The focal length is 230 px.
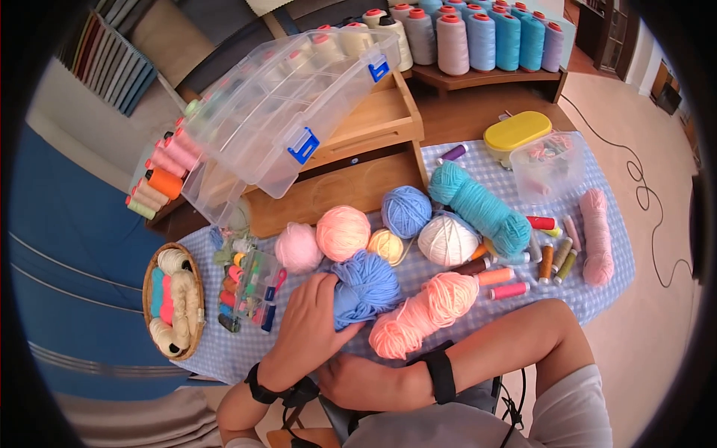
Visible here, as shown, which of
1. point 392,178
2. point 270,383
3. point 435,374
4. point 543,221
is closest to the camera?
point 435,374

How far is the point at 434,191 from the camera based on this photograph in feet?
0.893

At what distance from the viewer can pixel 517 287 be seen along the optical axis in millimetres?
253

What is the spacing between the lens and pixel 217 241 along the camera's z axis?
1.342 ft

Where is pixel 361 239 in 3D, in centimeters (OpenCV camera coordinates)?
(0.4, 1.6, 30.6)

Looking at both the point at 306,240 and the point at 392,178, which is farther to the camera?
the point at 392,178

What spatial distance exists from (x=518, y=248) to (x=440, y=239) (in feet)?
0.321

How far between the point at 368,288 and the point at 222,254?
32.2cm

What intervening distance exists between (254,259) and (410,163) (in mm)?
322

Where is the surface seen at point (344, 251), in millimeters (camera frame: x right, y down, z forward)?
(-19, 32, 299)

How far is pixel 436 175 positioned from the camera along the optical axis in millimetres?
265

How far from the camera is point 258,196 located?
41.8 cm

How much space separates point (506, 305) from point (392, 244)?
186mm

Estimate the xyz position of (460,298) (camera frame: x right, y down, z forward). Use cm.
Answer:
(11.6, 8.1, 23.5)

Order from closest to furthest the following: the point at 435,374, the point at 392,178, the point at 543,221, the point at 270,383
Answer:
the point at 435,374, the point at 270,383, the point at 543,221, the point at 392,178

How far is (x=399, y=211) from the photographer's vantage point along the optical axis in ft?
0.942

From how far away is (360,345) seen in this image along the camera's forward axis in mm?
311

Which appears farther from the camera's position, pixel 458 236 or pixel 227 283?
pixel 227 283

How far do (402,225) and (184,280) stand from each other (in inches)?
16.11

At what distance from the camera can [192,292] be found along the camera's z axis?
1.185 feet

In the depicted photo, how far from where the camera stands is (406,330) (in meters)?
0.241

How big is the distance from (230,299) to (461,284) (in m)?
0.388

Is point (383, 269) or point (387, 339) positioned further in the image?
point (383, 269)
